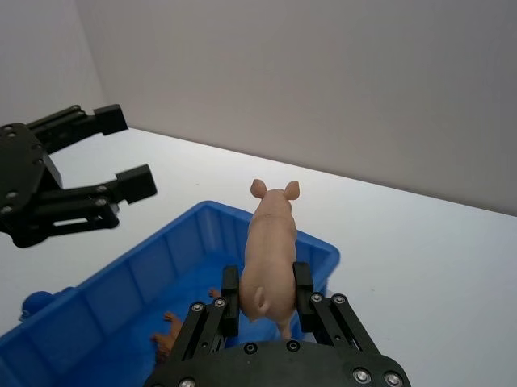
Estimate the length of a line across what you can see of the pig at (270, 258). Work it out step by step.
True span ≈ 2.7 cm
Edges: (245, 257), (295, 259)
Apparent span = √((295 - 245)² + (259 - 257)²) = 50 px
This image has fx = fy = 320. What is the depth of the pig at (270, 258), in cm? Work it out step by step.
Depth = focal length × true span / apparent span = 320 × 2.7 / 50 = 17.3 cm
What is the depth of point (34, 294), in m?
0.313
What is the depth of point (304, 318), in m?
0.145
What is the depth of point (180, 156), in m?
0.663
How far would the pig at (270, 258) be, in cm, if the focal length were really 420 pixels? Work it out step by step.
Depth = focal length × true span / apparent span = 420 × 2.7 / 50 = 22.7 cm
